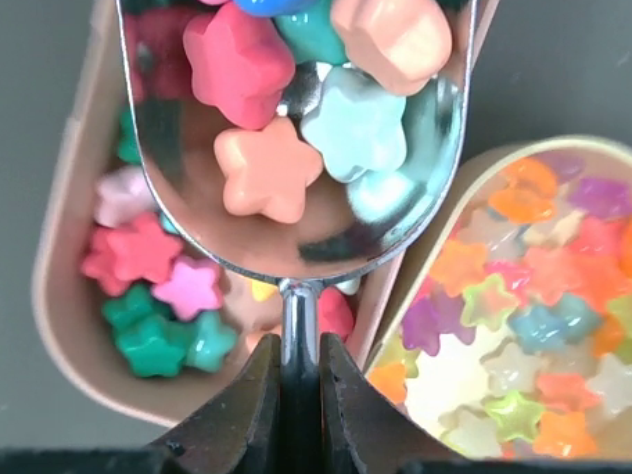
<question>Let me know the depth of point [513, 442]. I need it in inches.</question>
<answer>8 inches.</answer>
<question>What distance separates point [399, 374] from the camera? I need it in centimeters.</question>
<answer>19 centimeters.</answer>
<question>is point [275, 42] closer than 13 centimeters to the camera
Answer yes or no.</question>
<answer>Yes.</answer>
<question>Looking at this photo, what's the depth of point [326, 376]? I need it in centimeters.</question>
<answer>11 centimeters.</answer>
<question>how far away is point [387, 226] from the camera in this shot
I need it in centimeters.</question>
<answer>11 centimeters.</answer>
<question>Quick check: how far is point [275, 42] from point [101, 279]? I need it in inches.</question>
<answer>4 inches.</answer>
